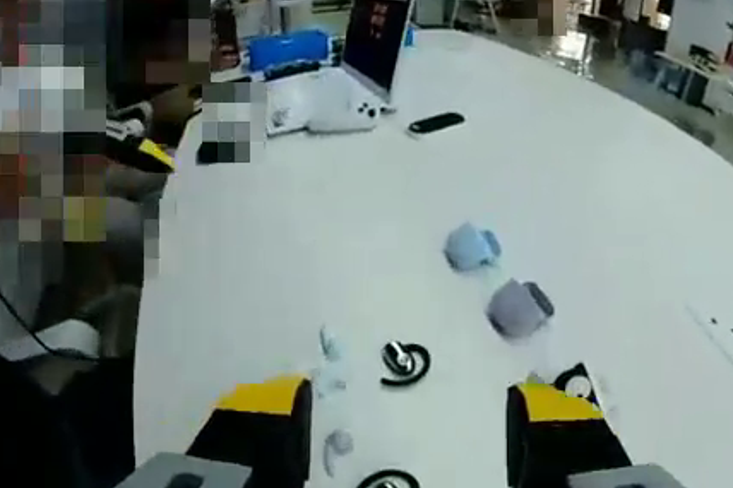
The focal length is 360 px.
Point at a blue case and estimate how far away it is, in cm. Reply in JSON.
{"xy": [473, 244], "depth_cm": 37.4}
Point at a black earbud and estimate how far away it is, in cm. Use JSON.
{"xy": [405, 363], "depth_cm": 27.7}
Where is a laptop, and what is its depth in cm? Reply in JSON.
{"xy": [377, 38], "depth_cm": 70.0}
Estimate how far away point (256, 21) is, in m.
1.671
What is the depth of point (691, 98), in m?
3.144
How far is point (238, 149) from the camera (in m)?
0.574
